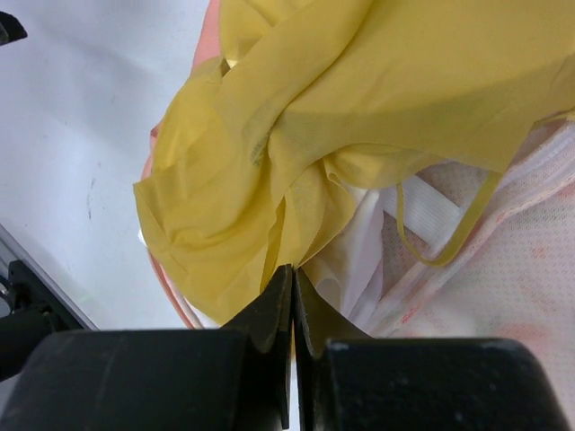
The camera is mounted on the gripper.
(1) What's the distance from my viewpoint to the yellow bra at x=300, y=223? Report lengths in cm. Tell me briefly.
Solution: Roughly 14.1 centimeters.
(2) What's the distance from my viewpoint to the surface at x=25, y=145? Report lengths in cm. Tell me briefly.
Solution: Roughly 38.9 centimeters.
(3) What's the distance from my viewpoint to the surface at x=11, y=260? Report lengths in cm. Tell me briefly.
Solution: Roughly 44.3 centimeters.
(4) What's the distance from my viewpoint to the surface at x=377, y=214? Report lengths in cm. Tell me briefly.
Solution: Roughly 16.5 centimeters.
